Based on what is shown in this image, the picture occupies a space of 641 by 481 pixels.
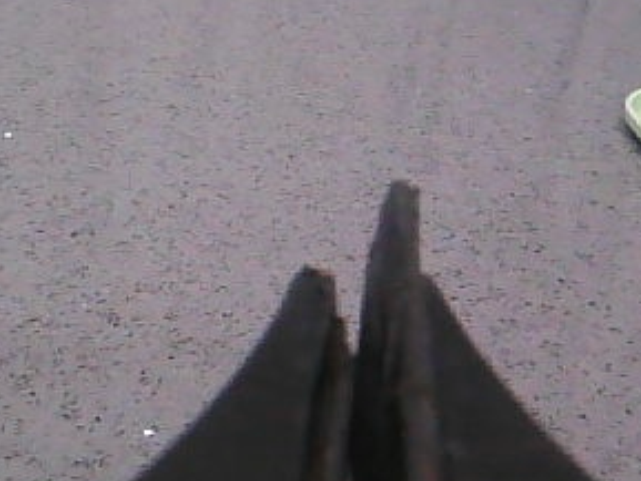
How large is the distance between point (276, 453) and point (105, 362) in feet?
1.040

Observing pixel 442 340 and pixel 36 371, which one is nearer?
pixel 442 340

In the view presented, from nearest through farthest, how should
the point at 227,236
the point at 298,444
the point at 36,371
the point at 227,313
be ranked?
1. the point at 298,444
2. the point at 36,371
3. the point at 227,313
4. the point at 227,236

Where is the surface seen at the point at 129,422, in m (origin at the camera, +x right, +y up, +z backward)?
(-0.061, -0.058, -0.366)

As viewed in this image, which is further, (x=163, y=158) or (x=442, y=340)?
(x=163, y=158)

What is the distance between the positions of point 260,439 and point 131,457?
276 mm

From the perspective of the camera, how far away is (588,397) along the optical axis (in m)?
0.386

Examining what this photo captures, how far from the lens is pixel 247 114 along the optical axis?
0.566 metres

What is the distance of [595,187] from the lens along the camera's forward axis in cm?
51.5

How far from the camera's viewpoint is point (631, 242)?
1.554 ft

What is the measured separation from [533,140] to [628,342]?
0.169m

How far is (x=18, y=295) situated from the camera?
1.385 ft

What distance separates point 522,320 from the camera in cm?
42.1

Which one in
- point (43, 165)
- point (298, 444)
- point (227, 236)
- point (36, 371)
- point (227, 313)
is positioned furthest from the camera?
point (43, 165)

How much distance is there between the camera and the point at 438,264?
0.450 meters

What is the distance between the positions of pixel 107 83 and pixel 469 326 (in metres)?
0.274

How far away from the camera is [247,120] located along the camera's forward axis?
561mm

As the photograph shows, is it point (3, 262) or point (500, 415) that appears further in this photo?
point (3, 262)

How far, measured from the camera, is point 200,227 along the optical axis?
469 millimetres

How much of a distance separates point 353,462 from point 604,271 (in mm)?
363

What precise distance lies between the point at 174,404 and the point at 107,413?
2.1 cm

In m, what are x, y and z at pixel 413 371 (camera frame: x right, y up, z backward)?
(0.008, -0.011, -0.096)

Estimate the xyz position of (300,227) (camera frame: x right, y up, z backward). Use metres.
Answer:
(-0.009, 0.006, -0.472)
